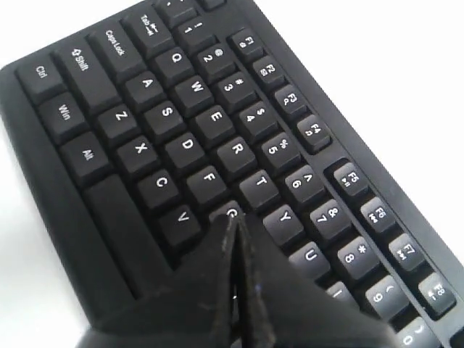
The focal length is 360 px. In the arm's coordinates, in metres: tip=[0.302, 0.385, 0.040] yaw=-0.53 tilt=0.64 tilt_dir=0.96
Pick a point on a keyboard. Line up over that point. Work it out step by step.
Keyboard: pixel (175, 115)
Going straight down, the gripper lands at: (228, 261)
Error right in the image: about -0.025 m
Error up in the image: about 0.065 m
Image right, in the arm's axes = (cos(yaw), sin(yaw)) = (cos(-0.53), sin(-0.53)) = (0.863, -0.506)
Image up, in the arm's axes = (-sin(yaw), cos(yaw)) = (0.506, 0.863)
Move = error right * image right + error up * image up = -0.025 * (0.863, -0.506) + 0.065 * (0.506, 0.863) = (0.011, 0.069) m
Target = tip + move = (0.302, 0.385) + (0.011, 0.069) = (0.313, 0.454) m
Distance to move = sqrt(0.011^2 + 0.069^2) = 0.070 m
Lined up before moving (within 0.02 m)? 0.070 >= 0.02, so no
